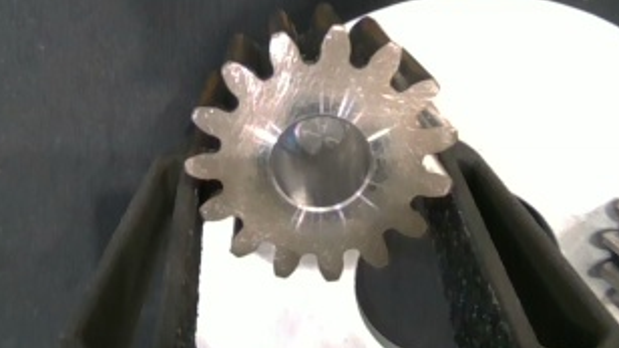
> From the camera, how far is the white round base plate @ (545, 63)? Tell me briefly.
Close to 154 mm.
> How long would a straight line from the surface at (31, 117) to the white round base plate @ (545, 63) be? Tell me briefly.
About 125 mm.
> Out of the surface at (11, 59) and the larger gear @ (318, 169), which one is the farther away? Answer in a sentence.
The surface at (11, 59) lies farther out.
